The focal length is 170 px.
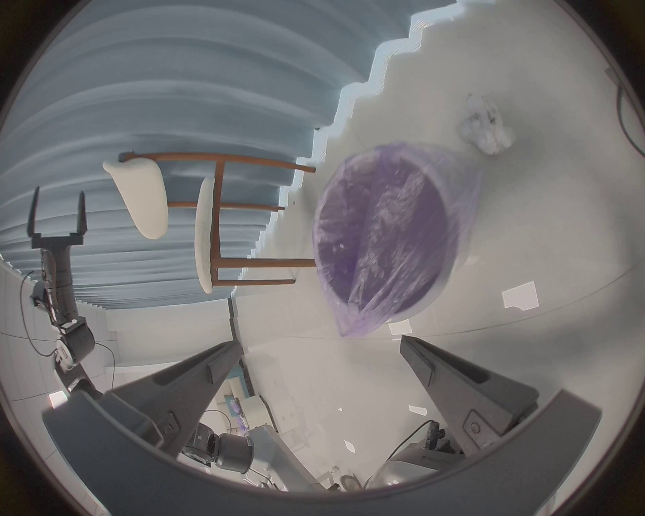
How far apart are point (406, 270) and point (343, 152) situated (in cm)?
57.4

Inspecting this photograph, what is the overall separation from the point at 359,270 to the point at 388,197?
9.0 cm

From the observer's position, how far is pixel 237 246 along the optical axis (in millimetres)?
1334

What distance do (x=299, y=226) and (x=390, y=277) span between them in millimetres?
724

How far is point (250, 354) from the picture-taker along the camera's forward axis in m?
2.287

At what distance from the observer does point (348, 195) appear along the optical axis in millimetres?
272

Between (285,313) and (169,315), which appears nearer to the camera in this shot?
(285,313)

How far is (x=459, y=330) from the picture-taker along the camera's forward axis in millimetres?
304

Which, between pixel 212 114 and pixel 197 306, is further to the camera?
pixel 197 306

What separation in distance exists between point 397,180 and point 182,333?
4.288 m

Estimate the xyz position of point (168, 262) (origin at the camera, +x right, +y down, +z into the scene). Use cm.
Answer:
(-134.1, 3.7, 122.0)

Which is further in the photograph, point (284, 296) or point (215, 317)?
point (215, 317)

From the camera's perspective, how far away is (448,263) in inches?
5.37

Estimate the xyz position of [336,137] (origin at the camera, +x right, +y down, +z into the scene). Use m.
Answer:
(0.056, -0.480, 0.605)

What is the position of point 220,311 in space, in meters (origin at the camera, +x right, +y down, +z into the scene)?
(-2.159, 1.121, 3.320)

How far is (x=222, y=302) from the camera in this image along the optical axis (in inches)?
132.84

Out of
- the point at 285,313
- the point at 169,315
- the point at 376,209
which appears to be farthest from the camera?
the point at 169,315

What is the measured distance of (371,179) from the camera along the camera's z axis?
0.241m

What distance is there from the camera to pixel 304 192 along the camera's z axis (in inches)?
31.80

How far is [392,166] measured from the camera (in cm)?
17.6

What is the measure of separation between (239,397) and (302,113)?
358.7 cm

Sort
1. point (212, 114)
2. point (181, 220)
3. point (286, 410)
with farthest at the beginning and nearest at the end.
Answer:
point (286, 410) > point (181, 220) > point (212, 114)

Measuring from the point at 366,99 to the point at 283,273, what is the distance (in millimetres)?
951
